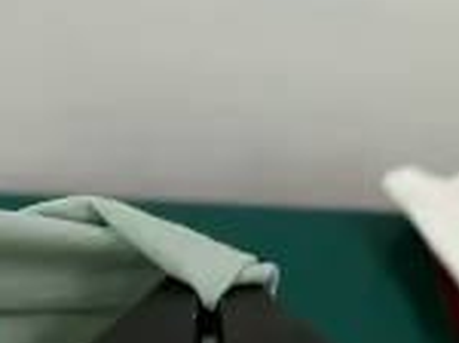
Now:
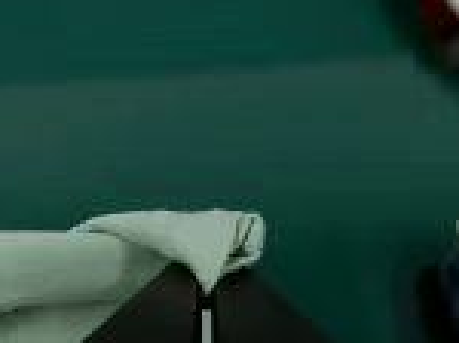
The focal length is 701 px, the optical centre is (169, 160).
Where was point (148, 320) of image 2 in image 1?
on the gripper
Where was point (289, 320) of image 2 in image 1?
on the gripper
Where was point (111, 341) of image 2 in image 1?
on the gripper
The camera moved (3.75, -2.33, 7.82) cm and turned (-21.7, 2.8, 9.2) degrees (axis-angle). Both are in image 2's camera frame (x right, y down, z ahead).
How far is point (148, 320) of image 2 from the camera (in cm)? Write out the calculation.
Match in image 1: it moves with the camera, so can't triangulate
Estimated depth ≈ 12.4 cm
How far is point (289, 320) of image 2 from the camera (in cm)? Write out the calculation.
Match in image 1: it moves with the camera, so can't triangulate
Estimated depth ≈ 12.7 cm
